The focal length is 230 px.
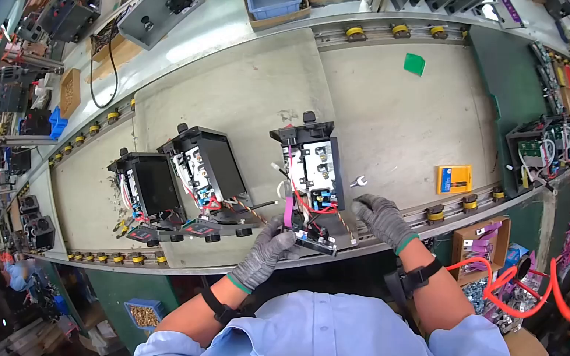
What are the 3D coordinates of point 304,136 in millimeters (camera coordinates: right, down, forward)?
(35, -76, 412)

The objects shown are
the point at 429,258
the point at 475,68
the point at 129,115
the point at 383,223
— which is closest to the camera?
the point at 429,258

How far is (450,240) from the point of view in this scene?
1.689 feet

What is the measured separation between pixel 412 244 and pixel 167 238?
0.687 m

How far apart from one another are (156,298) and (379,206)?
80.3 cm

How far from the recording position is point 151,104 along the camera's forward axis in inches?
23.44

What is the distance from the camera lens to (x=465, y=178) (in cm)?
54.3

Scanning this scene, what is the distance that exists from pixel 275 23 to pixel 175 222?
2.036 ft

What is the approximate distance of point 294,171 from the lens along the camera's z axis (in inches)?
16.07

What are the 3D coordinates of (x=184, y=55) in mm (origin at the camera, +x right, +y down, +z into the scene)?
(-304, -366, 561)

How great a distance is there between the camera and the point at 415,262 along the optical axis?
32.8cm

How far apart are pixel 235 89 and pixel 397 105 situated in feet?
1.507

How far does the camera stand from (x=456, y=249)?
0.474 meters

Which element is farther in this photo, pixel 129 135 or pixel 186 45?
pixel 129 135

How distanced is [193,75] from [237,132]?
0.748ft

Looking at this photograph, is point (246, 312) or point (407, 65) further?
point (407, 65)

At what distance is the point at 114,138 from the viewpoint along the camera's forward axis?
0.696 metres

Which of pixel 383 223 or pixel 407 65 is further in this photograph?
pixel 407 65

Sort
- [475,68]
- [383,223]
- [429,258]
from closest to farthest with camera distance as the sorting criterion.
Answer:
[429,258] → [383,223] → [475,68]

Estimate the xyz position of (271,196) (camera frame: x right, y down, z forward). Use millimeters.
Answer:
(-35, 47, 561)

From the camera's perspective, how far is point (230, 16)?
53.2cm

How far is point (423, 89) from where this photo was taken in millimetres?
554

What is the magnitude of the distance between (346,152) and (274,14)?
427 millimetres
